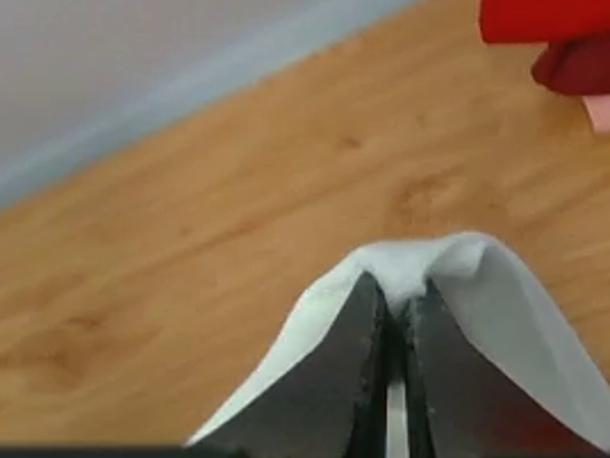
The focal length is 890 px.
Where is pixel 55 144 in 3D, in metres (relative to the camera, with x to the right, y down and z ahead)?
(-0.213, -0.074, 0.786)

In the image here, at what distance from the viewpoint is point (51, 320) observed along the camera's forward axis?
29.34 inches

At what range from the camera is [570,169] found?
57.8 centimetres

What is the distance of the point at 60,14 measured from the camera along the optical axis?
649 millimetres

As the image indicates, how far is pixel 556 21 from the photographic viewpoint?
1.592 feet

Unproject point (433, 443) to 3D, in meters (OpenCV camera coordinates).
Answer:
(0.012, 0.019, 0.079)

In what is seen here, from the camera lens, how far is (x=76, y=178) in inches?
30.70

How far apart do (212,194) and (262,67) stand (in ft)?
0.368

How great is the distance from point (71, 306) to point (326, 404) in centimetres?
67.8

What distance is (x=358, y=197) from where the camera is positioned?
0.648 metres

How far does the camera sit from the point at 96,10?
652mm

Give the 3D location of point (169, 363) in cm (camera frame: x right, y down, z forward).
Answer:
(-9.9, 9.9, 68.1)

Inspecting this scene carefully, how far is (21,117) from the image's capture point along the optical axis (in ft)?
2.446

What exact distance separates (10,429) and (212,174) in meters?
0.256

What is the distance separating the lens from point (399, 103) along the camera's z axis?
655 mm

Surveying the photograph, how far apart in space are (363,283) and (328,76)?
0.570 meters

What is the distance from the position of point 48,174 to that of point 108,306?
14.7 cm
